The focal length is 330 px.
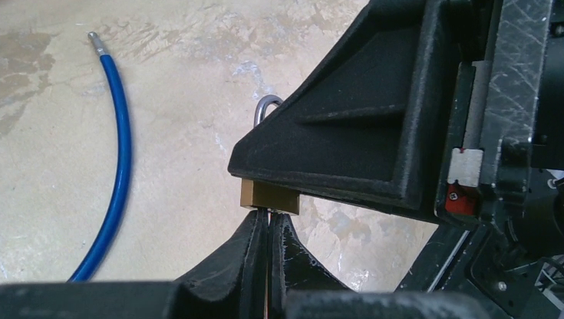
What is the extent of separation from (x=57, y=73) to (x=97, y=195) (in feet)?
0.441

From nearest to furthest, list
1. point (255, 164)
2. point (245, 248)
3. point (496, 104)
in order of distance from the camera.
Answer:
1. point (496, 104)
2. point (245, 248)
3. point (255, 164)

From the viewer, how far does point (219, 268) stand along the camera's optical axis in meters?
0.082

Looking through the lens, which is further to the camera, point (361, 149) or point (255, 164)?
point (255, 164)

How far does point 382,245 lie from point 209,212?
0.181 metres

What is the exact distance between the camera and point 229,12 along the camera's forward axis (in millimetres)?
409

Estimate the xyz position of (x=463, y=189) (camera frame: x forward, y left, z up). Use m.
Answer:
(0.085, -0.047, -0.008)

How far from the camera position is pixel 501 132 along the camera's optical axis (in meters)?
0.074

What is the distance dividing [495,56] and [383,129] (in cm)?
3.3

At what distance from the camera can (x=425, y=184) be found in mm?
85

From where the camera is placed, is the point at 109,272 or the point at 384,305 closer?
the point at 384,305

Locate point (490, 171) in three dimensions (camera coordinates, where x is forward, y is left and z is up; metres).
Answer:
(0.073, -0.047, -0.003)

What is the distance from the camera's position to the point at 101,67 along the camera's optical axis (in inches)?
13.48

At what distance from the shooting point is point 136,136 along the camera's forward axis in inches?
12.78

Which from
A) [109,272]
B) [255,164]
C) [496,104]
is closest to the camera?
[496,104]

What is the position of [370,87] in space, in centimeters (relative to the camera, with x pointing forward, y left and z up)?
(10.5, -2.8, 2.3)

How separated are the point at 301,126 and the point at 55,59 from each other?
1.083 ft

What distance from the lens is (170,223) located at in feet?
0.992

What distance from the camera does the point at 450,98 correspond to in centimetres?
9.0

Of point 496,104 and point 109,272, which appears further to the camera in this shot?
point 109,272

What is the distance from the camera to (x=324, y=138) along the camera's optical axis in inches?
4.40

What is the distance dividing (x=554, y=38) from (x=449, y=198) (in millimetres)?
48

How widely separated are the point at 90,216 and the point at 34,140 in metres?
0.089
